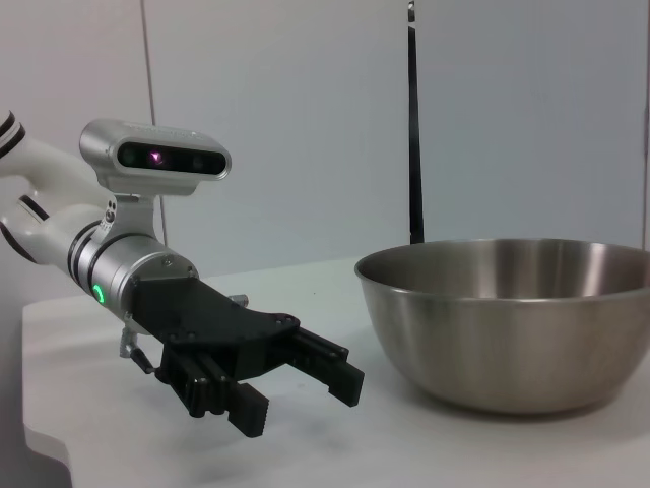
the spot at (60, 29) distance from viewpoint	74.5 cm
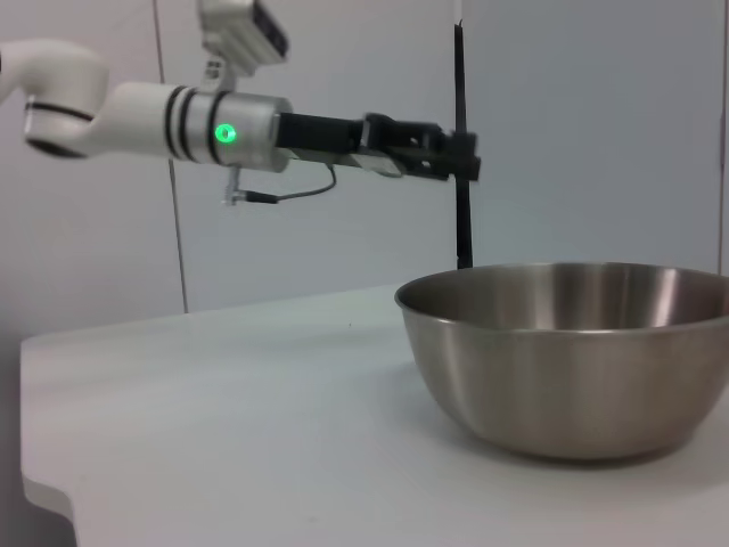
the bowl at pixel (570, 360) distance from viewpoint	35.1 cm
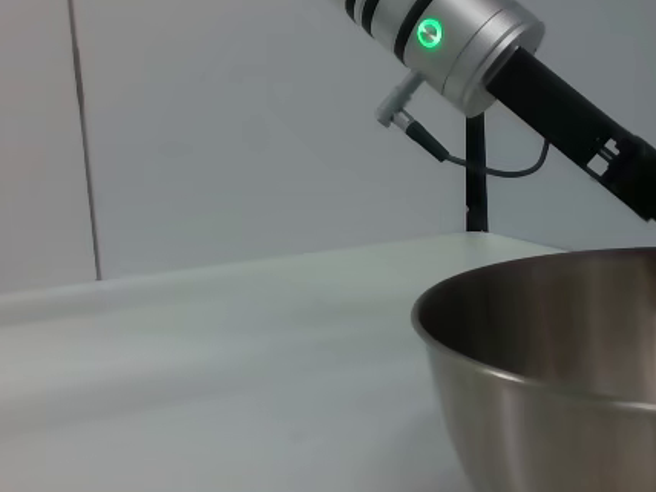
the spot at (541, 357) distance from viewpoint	41.4 cm
